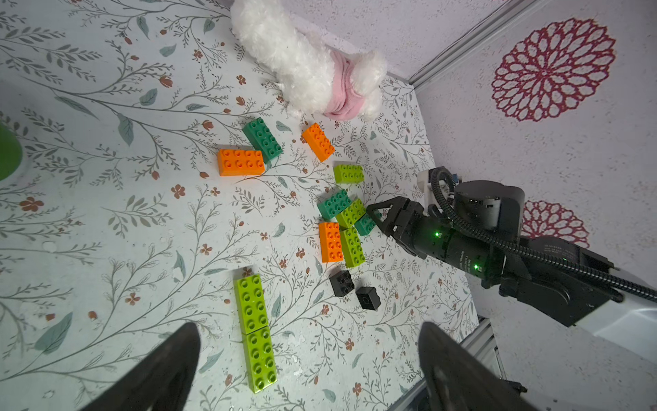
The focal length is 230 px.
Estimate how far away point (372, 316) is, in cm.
43.4
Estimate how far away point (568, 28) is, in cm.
51.3
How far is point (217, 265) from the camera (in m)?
0.307
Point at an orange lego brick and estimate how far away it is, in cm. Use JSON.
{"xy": [238, 161], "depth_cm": 33.3}
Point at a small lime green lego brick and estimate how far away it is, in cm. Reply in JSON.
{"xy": [249, 293], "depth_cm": 30.4}
